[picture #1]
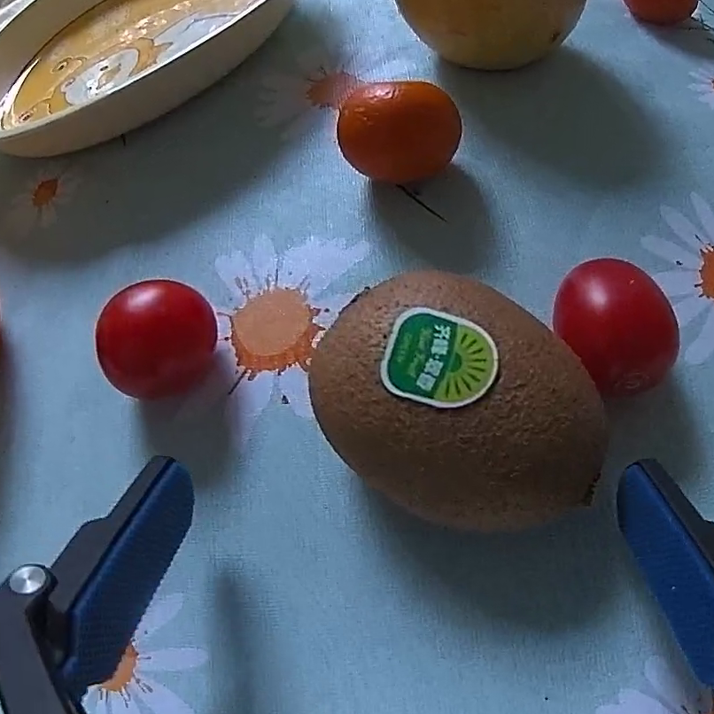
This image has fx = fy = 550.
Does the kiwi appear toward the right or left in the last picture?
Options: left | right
right
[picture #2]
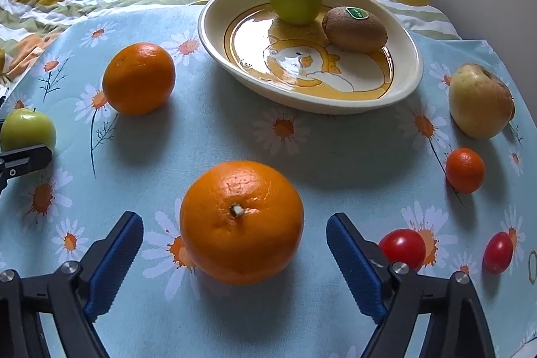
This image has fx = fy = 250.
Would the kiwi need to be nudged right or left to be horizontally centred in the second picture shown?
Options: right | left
left
